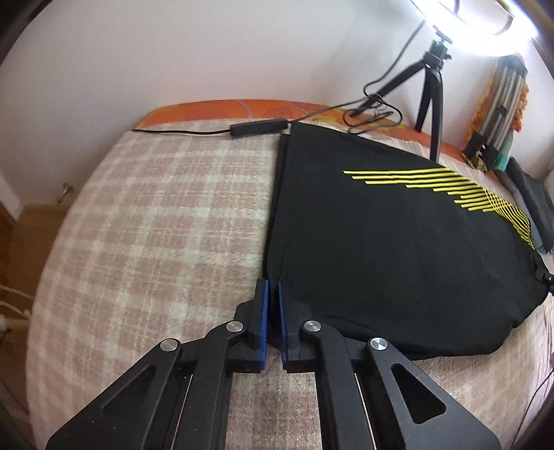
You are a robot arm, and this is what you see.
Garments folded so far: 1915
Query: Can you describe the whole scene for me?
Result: A black garment with yellow stripes lies across a beige checked cover, with the dark jaws of a gripper at its near edge. Behind it are an orange strip of fabric, a black cable with a small box on it, and a black stand beneath a bright light. A pale wall fills the background.
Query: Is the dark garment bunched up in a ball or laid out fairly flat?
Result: It is laid out fairly flat, with some bunching near its lower edge.
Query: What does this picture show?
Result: A two-jawed gripper reaches toward a black garment with yellow stripes lying on a beige checked surface.
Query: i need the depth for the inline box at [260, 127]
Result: about 230 millimetres
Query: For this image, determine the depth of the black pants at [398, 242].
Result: about 152 millimetres
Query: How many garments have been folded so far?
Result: 1915 garments
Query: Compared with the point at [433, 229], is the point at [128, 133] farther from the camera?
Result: yes
